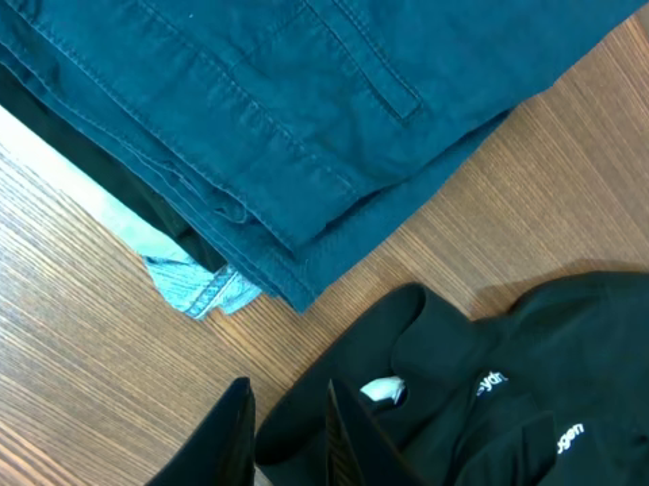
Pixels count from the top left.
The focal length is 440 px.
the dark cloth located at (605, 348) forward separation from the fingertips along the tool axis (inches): 8.4
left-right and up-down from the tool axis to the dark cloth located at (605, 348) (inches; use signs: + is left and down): [-10.1, 6.4]
